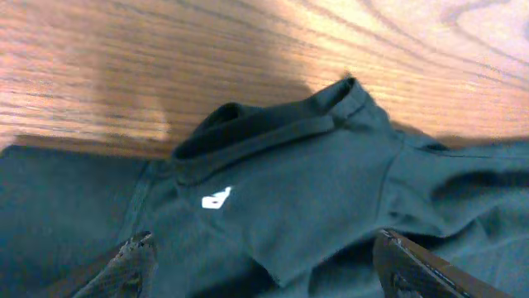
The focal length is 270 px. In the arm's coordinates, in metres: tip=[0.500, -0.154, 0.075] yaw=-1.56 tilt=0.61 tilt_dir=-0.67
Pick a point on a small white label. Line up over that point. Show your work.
Small white label: pixel (216, 199)
Going straight down, the gripper lands at: (218, 207)
Gap right in the image ≈ -0.001 m
Gap up in the image ≈ 0.005 m
Image right, in the arm's axes = (cos(yaw), sin(yaw)) = (cos(-1.56), sin(-1.56)) = (0.011, -1.000)
Image up, in the arm's axes = (-sin(yaw), cos(yaw)) = (1.000, 0.011)
Move = gap right · image right + gap up · image up = -0.001 · (0.011, -1.000) + 0.005 · (1.000, 0.011) = (0.005, 0.001) m
New position = tip + move = (0.500, -0.154) + (0.005, 0.001) = (0.505, -0.153) m
Distance to move = √(0.005² + 0.001²) = 0.005 m
Lined up before moving (within 0.02 m)? 0.005 < 0.02, so yes
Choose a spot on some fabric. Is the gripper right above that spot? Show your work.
Fabric: pixel (264, 240)
Going straight down, the gripper lands at: (218, 207)
Gap right in the image ≈ 0.028 m
Gap up in the image ≈ -0.021 m
Image right, in the arm's axes = (cos(yaw), sin(yaw)) = (cos(-1.56), sin(-1.56)) = (0.011, -1.000)
Image up, in the arm's axes = (-sin(yaw), cos(yaw)) = (1.000, 0.011)
Move = gap right · image right + gap up · image up = 0.028 · (0.011, -1.000) + (-0.021) · (1.000, 0.011) = (-0.021, -0.028) m
New position = tip + move = (0.500, -0.154) + (-0.021, -0.028) = (0.479, -0.182) m
Distance to move = √((-0.021)² + (-0.028)²) = 0.035 m
Lined up (within 0.02 m)? 0.035 ≥ 0.02, so no
